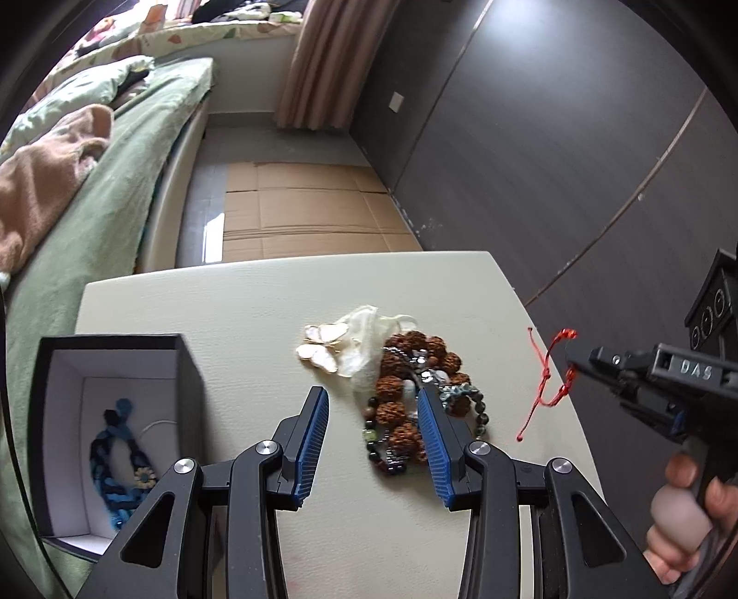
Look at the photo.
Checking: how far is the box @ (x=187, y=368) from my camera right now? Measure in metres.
0.117m
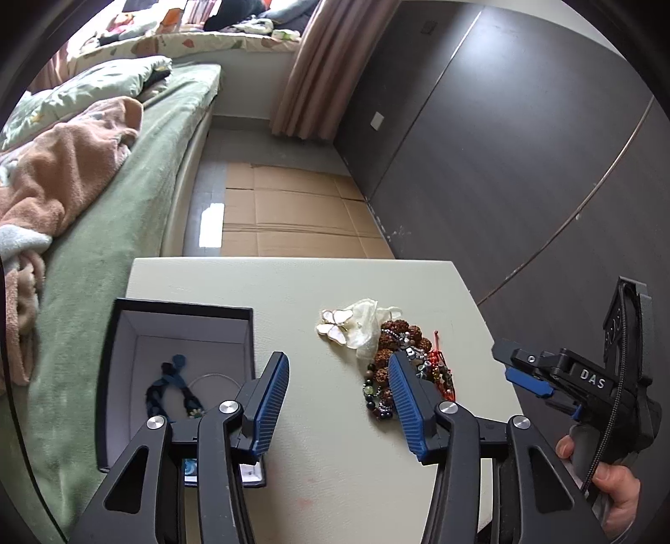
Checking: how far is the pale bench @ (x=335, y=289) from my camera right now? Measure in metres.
0.276m
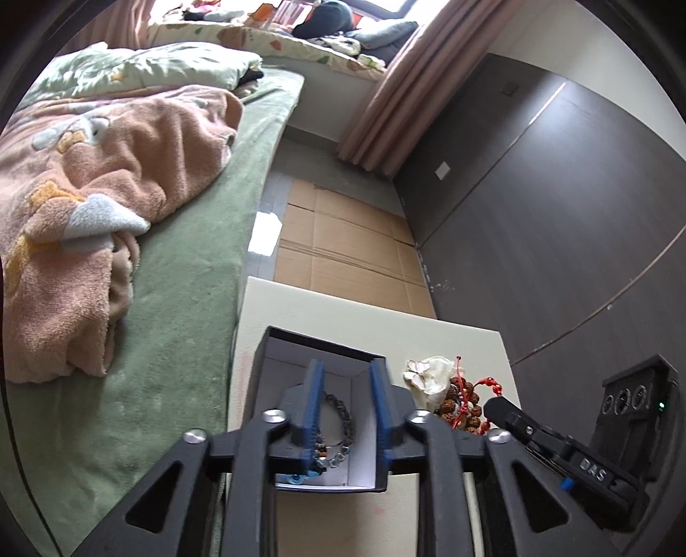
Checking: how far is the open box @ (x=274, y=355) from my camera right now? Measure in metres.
0.223m
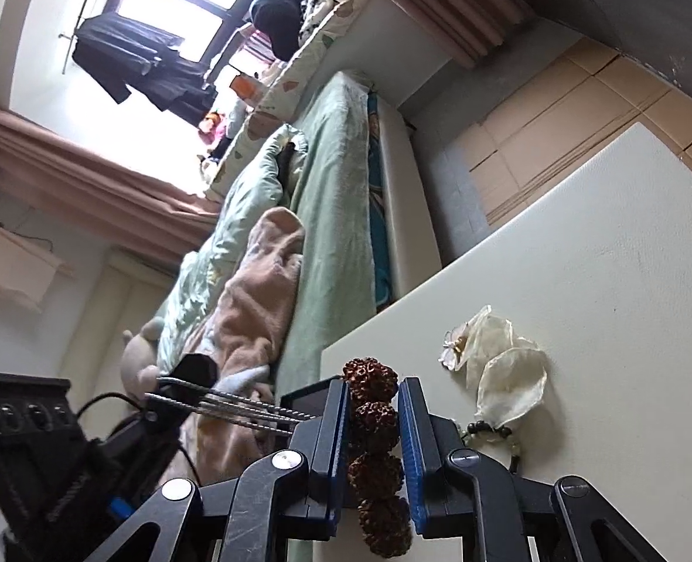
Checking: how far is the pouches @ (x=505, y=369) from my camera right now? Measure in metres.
0.219m
